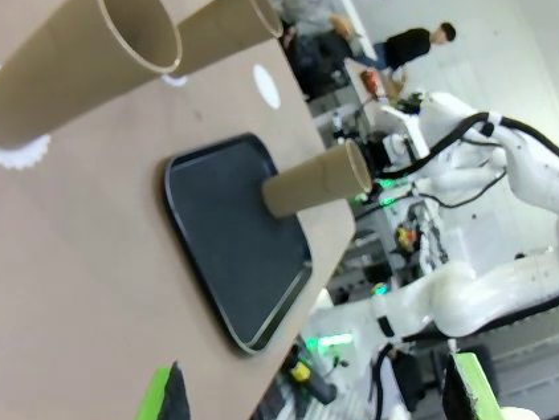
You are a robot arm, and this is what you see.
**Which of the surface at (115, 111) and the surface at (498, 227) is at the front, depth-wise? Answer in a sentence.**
That's the surface at (115, 111).

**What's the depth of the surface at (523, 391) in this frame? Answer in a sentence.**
That's 358.2 cm.

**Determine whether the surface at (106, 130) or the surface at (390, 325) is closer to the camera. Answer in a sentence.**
The surface at (106, 130) is closer to the camera.

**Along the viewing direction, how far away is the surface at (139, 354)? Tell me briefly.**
Estimated at 41.5 cm.

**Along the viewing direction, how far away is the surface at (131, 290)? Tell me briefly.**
Estimated at 43.6 cm.

